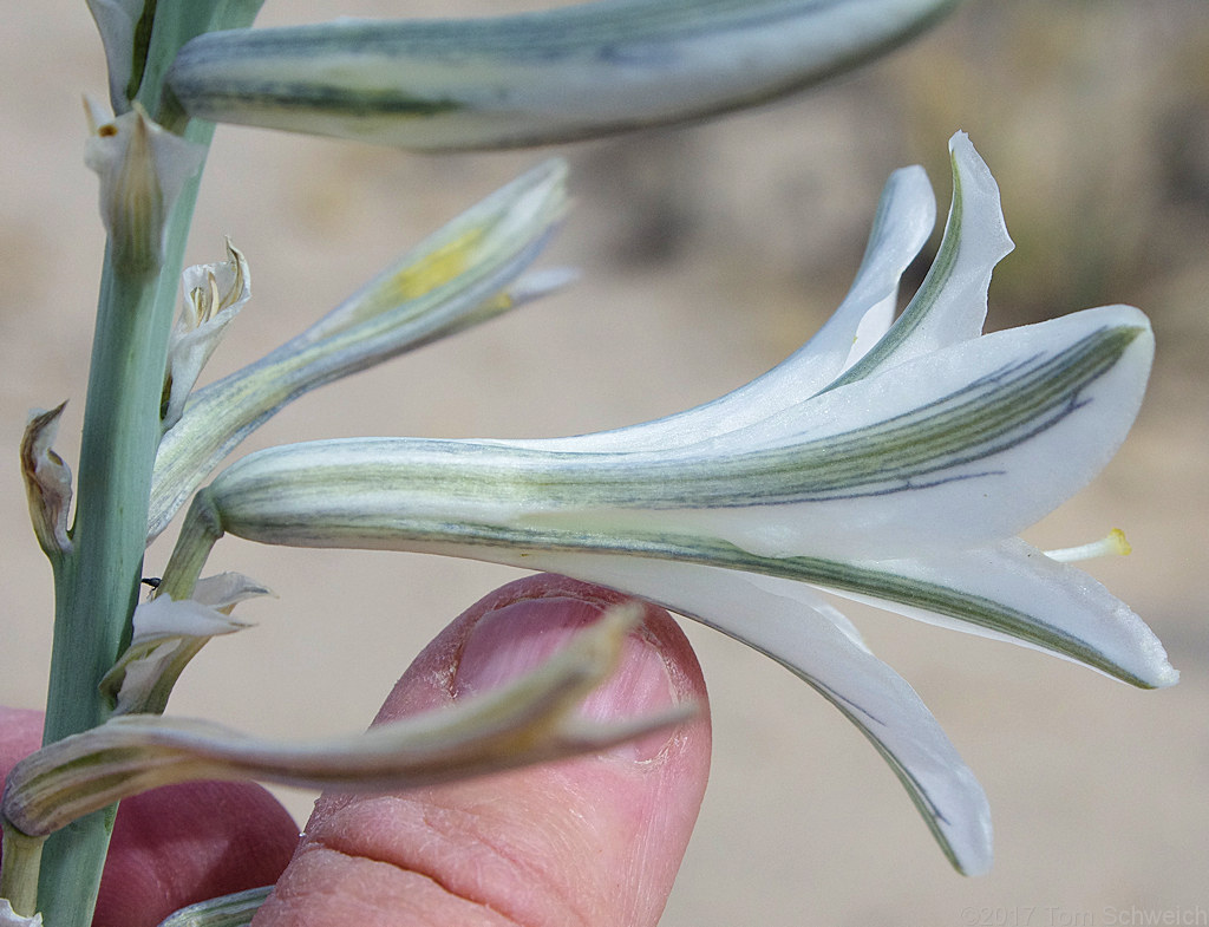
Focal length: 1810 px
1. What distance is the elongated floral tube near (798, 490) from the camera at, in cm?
11 cm
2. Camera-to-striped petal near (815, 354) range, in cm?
13 cm
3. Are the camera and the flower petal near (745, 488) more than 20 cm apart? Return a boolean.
false
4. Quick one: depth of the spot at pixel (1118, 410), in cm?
11 cm
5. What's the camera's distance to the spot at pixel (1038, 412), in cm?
11 cm
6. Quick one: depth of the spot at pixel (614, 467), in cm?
12 cm
